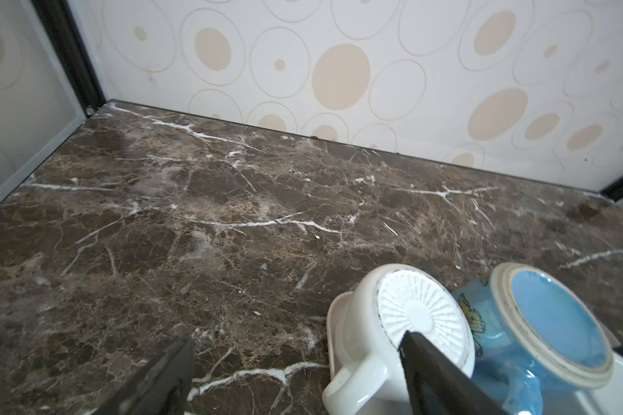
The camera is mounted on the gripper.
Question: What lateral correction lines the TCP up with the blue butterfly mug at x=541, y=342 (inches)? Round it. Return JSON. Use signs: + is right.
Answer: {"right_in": 6}

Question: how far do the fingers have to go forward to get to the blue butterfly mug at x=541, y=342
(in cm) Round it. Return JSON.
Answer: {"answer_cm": 4}

